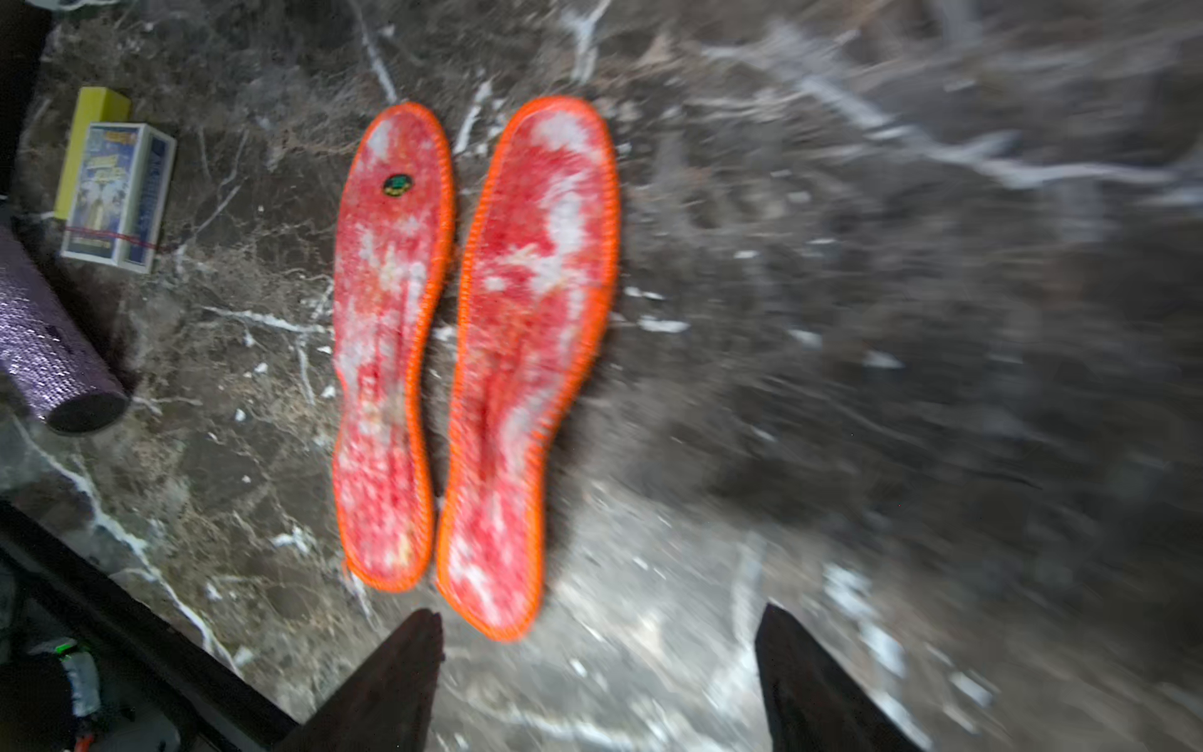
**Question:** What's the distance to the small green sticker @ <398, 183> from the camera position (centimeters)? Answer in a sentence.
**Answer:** In this image, the depth of the small green sticker @ <398, 183> is roughly 22.0 cm.

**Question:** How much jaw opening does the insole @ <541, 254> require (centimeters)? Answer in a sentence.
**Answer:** Width-wise, the insole @ <541, 254> comes in at 6.0 cm.

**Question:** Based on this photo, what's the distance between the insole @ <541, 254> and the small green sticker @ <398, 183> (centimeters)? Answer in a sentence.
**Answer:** The small green sticker @ <398, 183> lies at a distance from the insole @ <541, 254> of about 9.1 cm.

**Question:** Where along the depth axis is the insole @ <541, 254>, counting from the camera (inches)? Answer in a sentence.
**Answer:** The depth of the insole @ <541, 254> is 7.8 in.

